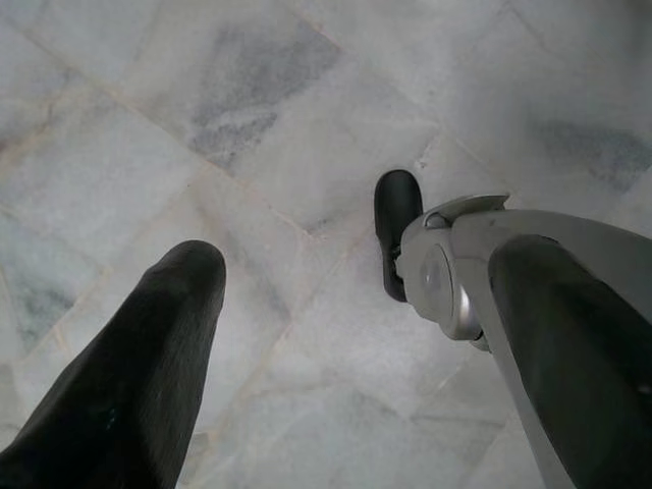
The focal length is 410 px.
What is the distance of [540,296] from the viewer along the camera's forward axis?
8.0 cm

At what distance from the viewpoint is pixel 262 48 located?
56.3 centimetres

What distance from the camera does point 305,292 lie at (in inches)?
24.56

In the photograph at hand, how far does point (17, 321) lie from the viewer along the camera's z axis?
61.5cm

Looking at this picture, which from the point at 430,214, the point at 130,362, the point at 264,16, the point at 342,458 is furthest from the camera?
the point at 342,458

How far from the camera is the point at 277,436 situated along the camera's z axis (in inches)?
25.15

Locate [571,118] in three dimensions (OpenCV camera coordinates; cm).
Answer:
(34.5, -18.5, 58.0)

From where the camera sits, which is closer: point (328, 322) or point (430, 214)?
point (430, 214)

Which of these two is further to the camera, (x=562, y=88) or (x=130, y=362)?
(x=562, y=88)

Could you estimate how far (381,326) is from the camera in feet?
2.05

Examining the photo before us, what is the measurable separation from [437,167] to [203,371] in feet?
1.83

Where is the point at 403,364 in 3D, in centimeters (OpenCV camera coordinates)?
(11.5, 17.9, 62.9)

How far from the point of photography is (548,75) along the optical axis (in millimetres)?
572

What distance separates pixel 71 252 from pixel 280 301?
12.76 inches

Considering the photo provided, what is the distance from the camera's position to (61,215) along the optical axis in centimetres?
60.4

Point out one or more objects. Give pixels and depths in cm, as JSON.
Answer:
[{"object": "marble floor", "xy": [255, 121], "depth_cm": 58.1}]

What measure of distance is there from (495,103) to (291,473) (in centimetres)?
64.1

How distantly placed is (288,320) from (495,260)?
21.20 inches
